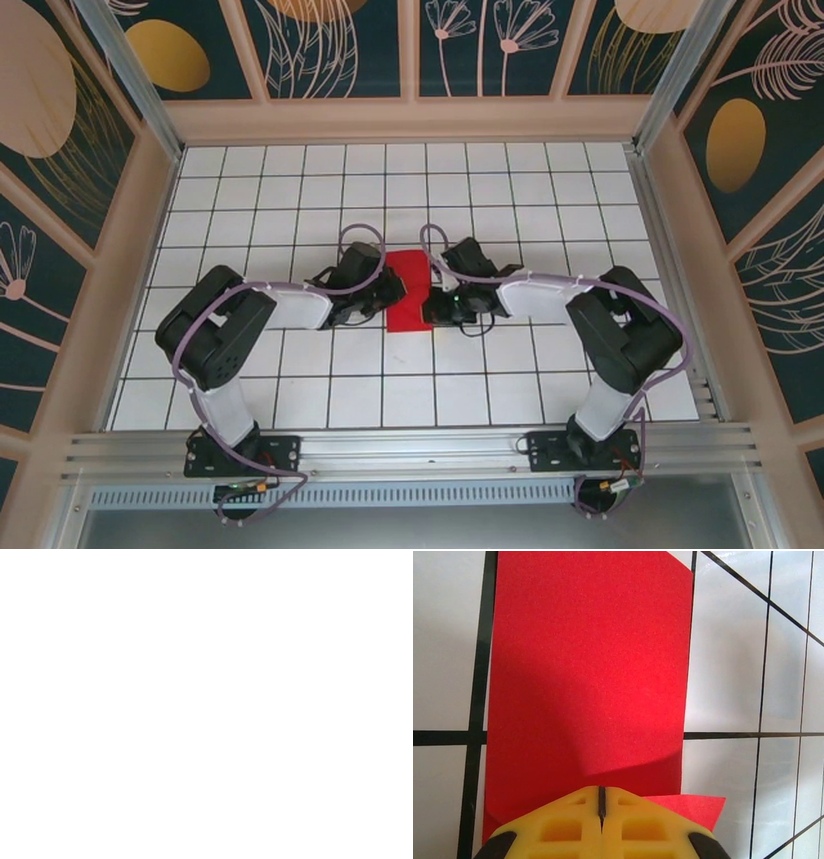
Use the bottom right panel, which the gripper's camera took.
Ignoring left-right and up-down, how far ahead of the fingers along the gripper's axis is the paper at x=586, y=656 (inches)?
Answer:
1.2 in
